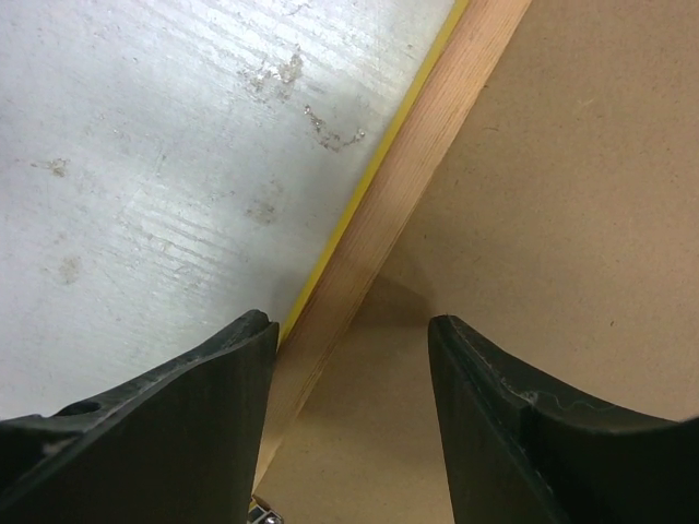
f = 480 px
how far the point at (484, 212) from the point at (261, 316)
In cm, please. 7.5
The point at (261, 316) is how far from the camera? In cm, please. 13.8
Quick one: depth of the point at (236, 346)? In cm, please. 10.9
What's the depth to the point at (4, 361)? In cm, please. 16.0
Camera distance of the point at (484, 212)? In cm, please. 14.8
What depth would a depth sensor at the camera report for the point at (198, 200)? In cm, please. 15.0
